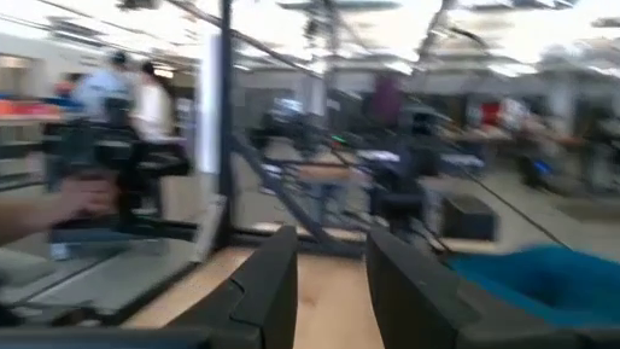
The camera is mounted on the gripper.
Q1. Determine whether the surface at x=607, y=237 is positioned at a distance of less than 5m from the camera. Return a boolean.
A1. true

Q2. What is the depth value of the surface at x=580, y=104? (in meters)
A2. approx. 4.91m

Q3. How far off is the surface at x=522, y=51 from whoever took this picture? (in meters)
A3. approx. 4.84m

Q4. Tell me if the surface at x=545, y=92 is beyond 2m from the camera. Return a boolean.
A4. true

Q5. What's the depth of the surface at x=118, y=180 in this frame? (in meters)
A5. approx. 0.87m

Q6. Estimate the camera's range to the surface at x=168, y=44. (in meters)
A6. approx. 4.41m

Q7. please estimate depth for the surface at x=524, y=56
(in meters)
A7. approx. 4.85m

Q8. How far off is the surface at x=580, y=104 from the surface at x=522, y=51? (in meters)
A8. approx. 0.99m

